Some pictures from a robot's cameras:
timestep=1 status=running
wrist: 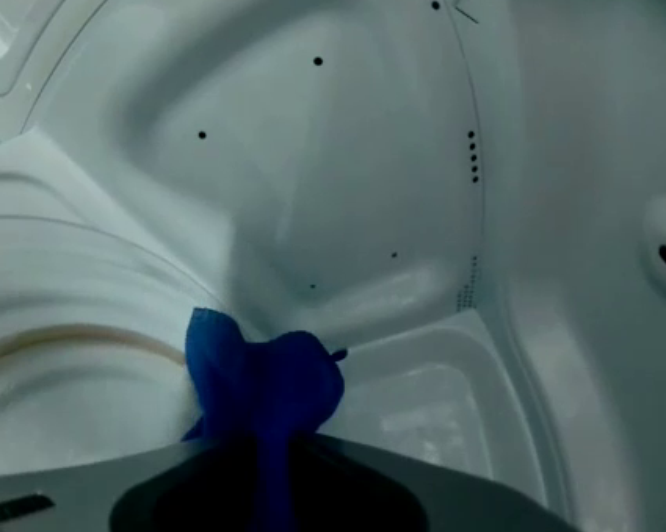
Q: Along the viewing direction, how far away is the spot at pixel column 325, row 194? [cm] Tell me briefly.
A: Close to 13.8 cm.
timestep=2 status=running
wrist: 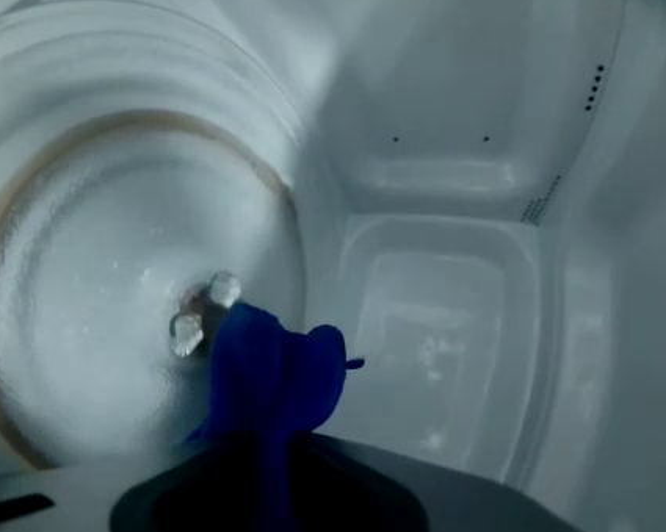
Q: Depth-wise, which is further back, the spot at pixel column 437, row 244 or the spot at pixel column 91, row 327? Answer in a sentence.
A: That's the spot at pixel column 437, row 244.
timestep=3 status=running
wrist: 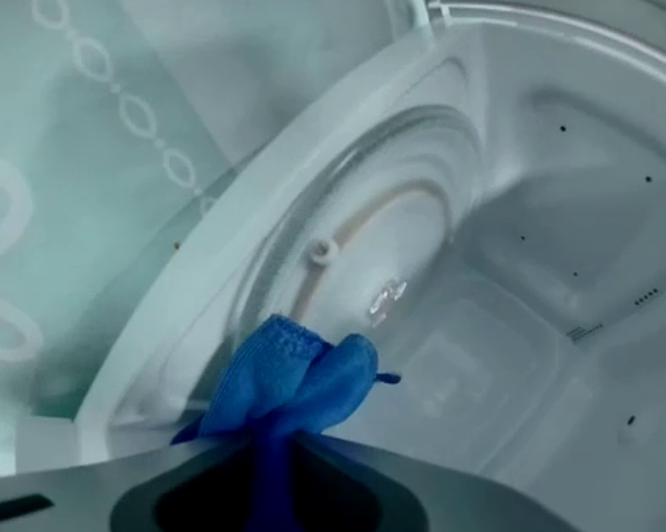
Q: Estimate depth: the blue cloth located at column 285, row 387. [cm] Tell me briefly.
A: 9.5 cm.
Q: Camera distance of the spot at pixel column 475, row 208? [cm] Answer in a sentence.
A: The depth is 22.0 cm.
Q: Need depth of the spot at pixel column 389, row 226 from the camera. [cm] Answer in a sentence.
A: It's 14.1 cm away.
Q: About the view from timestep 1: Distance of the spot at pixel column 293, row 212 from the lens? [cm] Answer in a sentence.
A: That's 14.1 cm.
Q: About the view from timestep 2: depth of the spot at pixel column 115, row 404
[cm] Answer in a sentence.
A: The camera is 4.7 cm from the spot at pixel column 115, row 404.
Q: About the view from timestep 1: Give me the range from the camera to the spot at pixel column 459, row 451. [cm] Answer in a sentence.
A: The depth is 14.5 cm.
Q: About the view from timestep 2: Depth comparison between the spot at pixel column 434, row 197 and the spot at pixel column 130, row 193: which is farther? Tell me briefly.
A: the spot at pixel column 434, row 197
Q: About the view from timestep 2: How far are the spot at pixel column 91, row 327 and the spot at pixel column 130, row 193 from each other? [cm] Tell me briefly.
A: Somewhere around 4.6 cm.
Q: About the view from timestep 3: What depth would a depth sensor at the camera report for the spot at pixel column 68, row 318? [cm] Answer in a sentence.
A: The camera is 6.7 cm from the spot at pixel column 68, row 318.
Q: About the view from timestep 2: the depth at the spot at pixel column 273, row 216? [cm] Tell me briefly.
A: 13.2 cm, roughly.
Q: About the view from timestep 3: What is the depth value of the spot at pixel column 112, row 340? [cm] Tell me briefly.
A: 8.7 cm or so.
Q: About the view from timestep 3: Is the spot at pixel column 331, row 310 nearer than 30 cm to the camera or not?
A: yes
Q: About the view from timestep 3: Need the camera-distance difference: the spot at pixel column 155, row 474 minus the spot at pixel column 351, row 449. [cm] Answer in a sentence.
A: My estimate is -4.0 cm.
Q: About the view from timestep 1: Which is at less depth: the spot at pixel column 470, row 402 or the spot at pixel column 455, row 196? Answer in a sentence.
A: The spot at pixel column 455, row 196 is closer.
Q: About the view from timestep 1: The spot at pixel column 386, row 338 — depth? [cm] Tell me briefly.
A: 20.6 cm, roughly.
